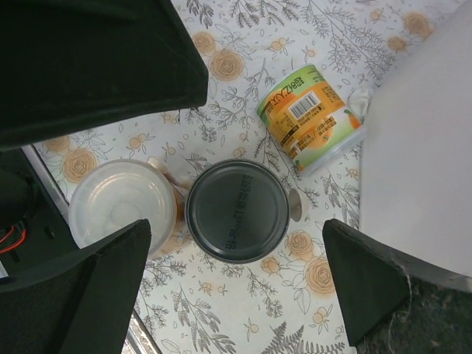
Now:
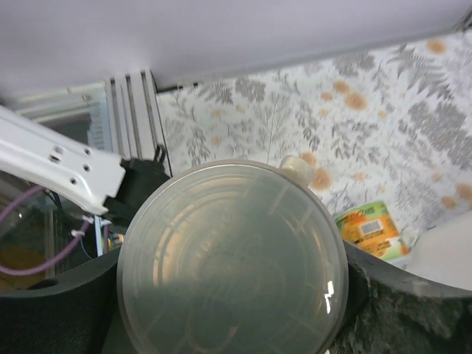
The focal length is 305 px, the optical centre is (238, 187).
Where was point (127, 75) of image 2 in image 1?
out of view
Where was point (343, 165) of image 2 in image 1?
[253, 36]
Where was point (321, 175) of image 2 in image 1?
[228, 57]
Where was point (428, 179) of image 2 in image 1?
[366, 21]
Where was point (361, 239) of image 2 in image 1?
[295, 127]
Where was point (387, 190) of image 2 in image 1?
[318, 52]
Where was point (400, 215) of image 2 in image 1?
[341, 79]
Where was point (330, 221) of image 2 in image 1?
moved
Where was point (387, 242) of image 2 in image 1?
[330, 120]
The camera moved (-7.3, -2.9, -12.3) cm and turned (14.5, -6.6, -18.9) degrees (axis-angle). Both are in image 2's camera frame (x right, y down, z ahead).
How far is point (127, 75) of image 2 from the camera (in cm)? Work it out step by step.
Match in image 1: out of view, so can't triangulate
Depth ≈ 58.6 cm
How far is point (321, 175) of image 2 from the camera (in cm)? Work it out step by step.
Match in image 1: (228, 57)
Lens distortion: small
Without the rotation = (228, 57) rotated by (-14.5, 6.6, 18.9) degrees = (290, 148)
Disparity in x = 290 - 321 = -31 px
Pixels from centre = 290 - 238 = 52 px
Depth = (focal length * move right - pixels from centre * move ahead) / disparity = (305 * (-7.3) - 52 * (-12.3)) / (-31) = (-2226.5 - (-639.6)) / (-31) = -1586.9 / (-31) = 51.2 cm
